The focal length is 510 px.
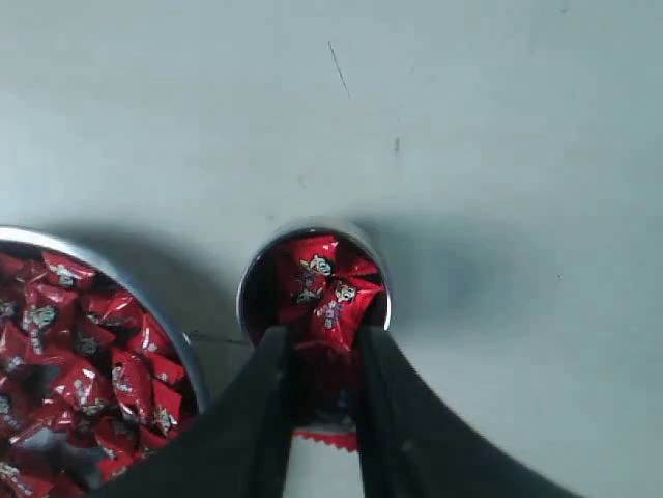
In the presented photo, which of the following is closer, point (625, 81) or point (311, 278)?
point (311, 278)

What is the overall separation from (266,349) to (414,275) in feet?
0.649

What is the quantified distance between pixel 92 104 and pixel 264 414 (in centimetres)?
26.7

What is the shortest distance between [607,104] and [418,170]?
0.109m

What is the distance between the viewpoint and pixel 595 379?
289mm

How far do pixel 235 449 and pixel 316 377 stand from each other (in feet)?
0.118

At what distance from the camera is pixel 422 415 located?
79 mm

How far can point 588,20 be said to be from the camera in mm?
284

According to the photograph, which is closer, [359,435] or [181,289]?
[359,435]

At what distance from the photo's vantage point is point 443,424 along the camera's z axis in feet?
0.253

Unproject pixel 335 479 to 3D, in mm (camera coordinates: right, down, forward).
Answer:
(3, 145, 295)

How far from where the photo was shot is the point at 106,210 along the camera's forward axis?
29.4cm

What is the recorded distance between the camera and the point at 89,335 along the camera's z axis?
0.280 m

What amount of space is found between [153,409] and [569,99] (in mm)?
282

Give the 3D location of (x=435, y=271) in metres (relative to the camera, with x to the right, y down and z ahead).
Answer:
(0.060, 0.025, 0.289)

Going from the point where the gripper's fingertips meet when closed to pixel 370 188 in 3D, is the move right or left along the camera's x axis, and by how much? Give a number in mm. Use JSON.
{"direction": "right", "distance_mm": 23}

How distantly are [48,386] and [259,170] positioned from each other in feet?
0.563

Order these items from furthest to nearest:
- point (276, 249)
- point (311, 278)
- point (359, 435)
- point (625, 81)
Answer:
point (625, 81)
point (311, 278)
point (276, 249)
point (359, 435)

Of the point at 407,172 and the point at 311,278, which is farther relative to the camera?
the point at 407,172

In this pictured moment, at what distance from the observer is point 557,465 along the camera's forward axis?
29.1cm

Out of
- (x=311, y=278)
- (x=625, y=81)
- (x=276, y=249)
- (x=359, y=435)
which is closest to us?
(x=359, y=435)

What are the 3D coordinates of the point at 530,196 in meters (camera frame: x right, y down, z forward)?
(0.112, -0.017, 0.286)

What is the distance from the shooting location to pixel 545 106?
285mm

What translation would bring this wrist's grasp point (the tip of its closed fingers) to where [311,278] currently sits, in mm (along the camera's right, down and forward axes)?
(-9, -7, 128)

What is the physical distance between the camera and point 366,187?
0.289 meters

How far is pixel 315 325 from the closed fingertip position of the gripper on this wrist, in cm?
12.8

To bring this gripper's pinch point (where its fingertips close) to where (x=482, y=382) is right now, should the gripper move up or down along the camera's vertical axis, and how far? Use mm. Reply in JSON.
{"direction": "down", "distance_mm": 56}
